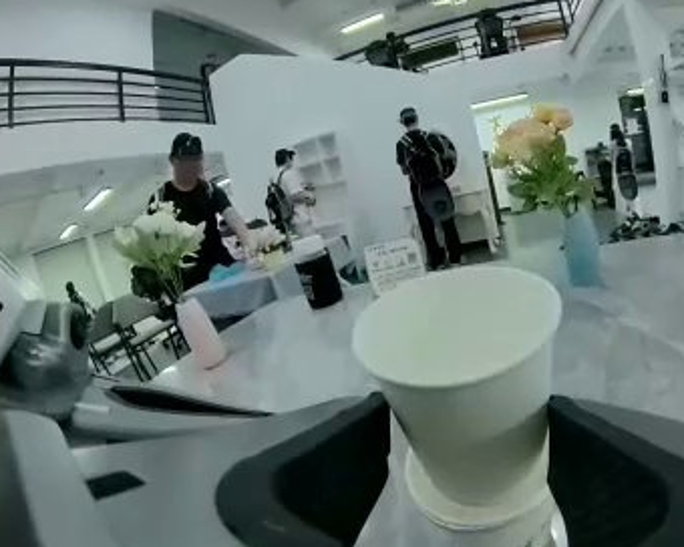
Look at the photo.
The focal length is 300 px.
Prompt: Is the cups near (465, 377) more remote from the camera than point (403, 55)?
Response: No.

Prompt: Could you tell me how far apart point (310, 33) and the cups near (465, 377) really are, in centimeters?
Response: roughly 789.4 cm

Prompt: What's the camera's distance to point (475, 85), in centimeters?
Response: Close to 400.3 cm.

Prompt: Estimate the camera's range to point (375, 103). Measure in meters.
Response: It's about 3.542 m away.

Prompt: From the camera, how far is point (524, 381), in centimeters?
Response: The camera is 6.2 cm from point (524, 381).

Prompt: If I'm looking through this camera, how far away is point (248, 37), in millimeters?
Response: The camera is 5301 mm from point (248, 37).

